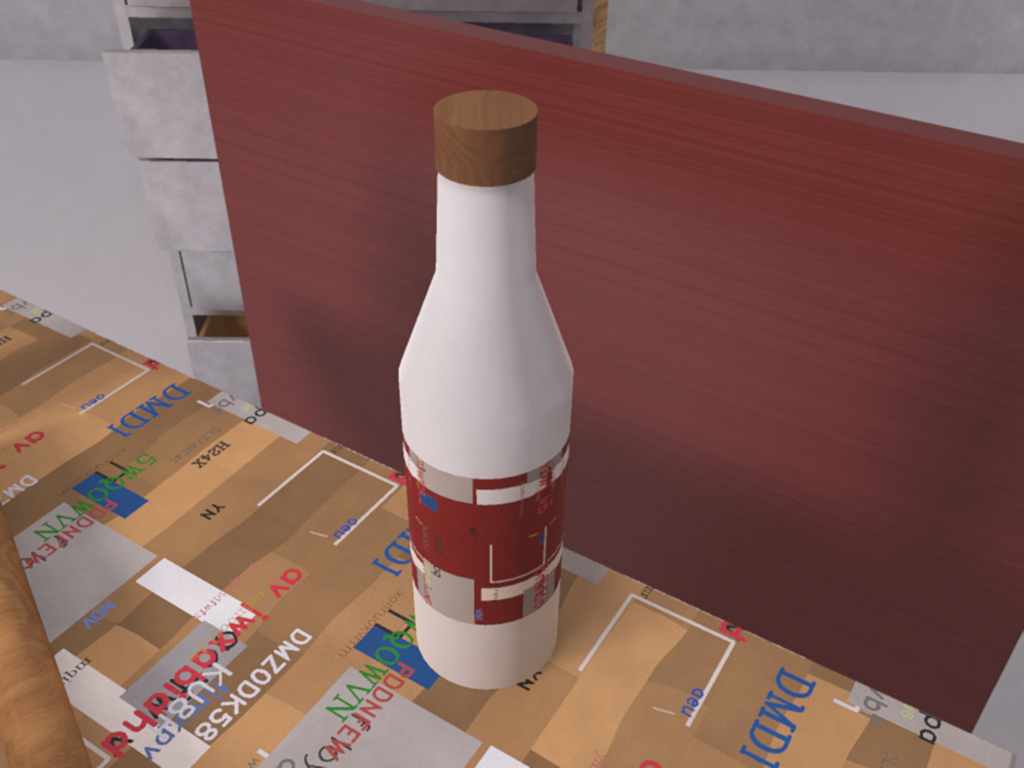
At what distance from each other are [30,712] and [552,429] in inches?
8.55

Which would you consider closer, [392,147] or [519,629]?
[519,629]

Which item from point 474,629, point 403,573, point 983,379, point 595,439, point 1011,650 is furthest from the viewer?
point 595,439

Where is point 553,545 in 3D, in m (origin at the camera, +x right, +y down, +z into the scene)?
(0.015, 0.060, 0.369)

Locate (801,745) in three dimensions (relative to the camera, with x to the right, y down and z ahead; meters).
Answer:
(0.112, 0.139, 0.381)

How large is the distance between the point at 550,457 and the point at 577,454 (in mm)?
404

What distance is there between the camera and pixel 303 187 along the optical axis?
75.0 cm

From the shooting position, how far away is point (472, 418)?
316 millimetres

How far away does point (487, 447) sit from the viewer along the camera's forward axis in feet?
1.056

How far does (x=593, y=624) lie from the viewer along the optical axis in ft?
1.400

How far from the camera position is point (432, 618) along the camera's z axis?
0.386 m

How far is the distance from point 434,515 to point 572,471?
1.346 ft

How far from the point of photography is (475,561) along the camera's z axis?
1.163ft

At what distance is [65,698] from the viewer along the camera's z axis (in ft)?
1.226

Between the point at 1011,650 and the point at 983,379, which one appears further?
the point at 1011,650

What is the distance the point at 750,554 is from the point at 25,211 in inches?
81.31

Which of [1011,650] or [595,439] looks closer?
[1011,650]

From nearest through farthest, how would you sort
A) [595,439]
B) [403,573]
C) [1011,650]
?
[403,573] < [1011,650] < [595,439]

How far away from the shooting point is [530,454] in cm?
32.9

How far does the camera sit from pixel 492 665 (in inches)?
15.38

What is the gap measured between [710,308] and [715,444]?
103 mm

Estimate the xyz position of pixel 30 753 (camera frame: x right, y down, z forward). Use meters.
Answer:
(-0.169, 0.129, 0.347)

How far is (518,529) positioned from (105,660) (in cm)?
19.1
